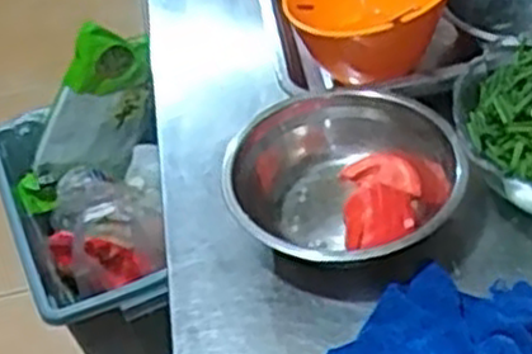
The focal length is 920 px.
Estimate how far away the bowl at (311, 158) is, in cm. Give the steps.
Edges: (221, 173), (469, 173)
Actual size ≈ 17.8 cm
Size in pixels = 469 - 221 = 248 px
Depth = focal length × actual size / size in pixels = 920 × 17.8 / 248 = 66.0 cm
